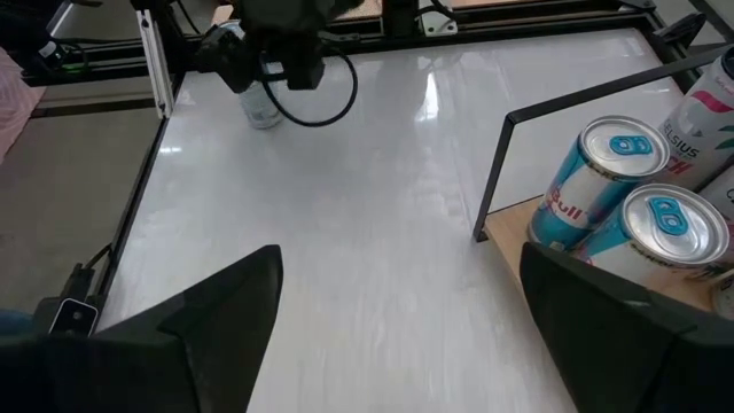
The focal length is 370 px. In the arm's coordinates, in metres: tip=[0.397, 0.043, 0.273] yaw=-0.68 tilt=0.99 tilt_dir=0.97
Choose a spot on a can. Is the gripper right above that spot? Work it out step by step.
Can: at (621, 153)
Going straight down, the gripper lands at: (412, 404)
Offset right in the picture ≈ 0.145 m
Offset up in the picture ≈ 0.117 m
Picture right, in the arm's axes = (cos(yaw), sin(yaw)) = (cos(-0.68), sin(-0.68)) = (0.778, -0.629)
Picture up, in the arm's axes = (-sin(yaw), cos(yaw)) = (0.629, 0.778)
Move = offset right * picture right + offset up * picture up = 0.145 * (0.778, -0.629) + 0.117 * (0.629, 0.778) = (0.186, 0.000) m
Target = tip + move = (0.397, 0.043) + (0.186, 0.000) = (0.583, 0.043) m
Distance to move = sqrt(0.186^2 + 0.000^2) = 0.186 m
Lined up (within 0.02 m)? 0.186 >= 0.02, so no
